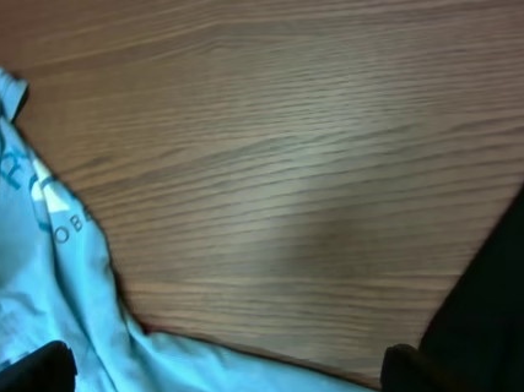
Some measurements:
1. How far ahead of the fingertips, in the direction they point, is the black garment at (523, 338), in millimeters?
Counting only the direction the gripper points, the black garment at (523, 338) is ahead of the jaw tips by 167mm.
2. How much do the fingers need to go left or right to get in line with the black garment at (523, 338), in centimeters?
Relative to the jaws, the side-to-side position of the black garment at (523, 338) is 22.6cm to the right.
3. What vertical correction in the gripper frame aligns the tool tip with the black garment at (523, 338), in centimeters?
For the arm to point straight at the black garment at (523, 338), its up/down shift in the gripper's own frame is 13.8cm down.
